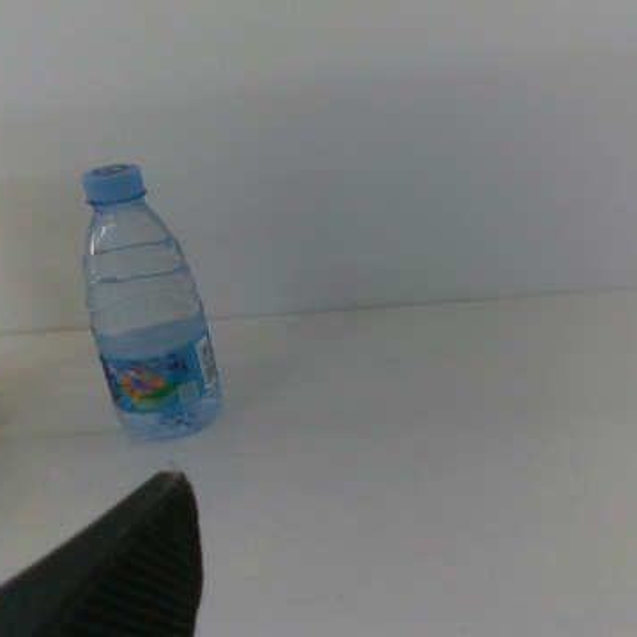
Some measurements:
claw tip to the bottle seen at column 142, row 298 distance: 38.8 cm
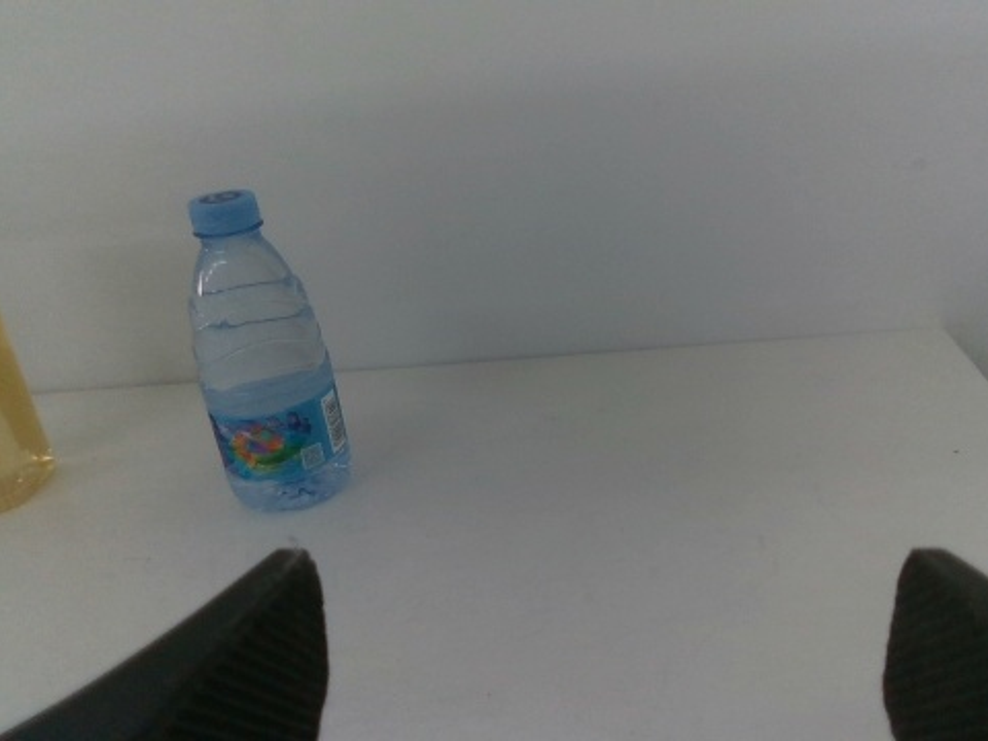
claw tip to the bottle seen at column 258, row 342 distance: 38.8 cm
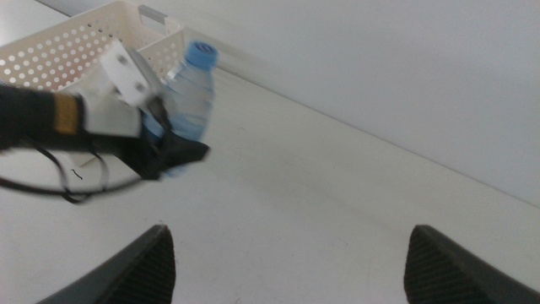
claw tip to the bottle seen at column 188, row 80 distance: 31.4 cm
